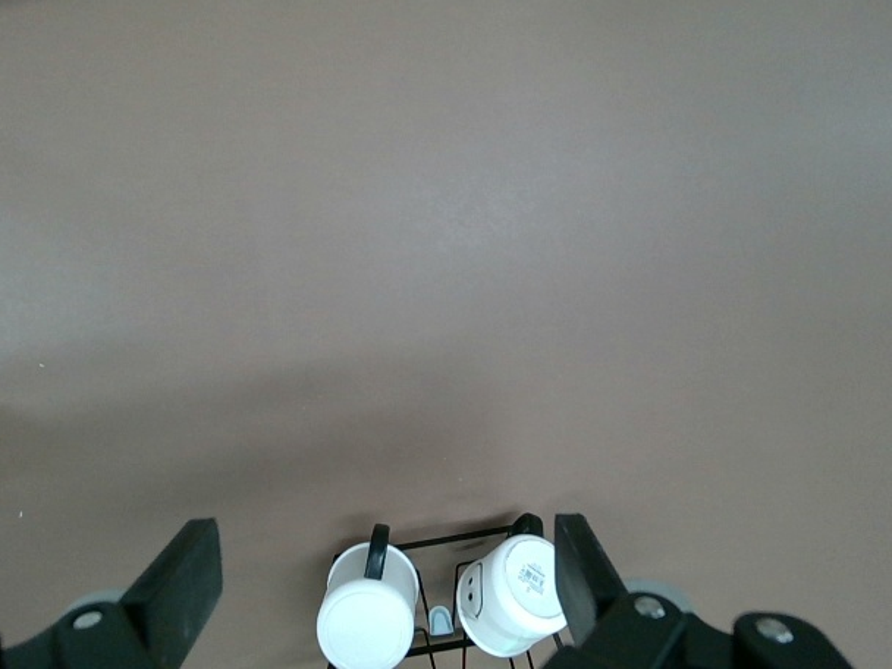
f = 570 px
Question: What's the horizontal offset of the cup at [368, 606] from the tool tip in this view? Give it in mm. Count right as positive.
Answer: -38

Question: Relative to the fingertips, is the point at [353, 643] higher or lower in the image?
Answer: lower

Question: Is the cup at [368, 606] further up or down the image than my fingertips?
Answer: down

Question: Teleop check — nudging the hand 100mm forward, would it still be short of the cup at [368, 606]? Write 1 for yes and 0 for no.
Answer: 1

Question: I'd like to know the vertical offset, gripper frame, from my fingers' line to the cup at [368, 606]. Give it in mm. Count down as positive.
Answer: +238

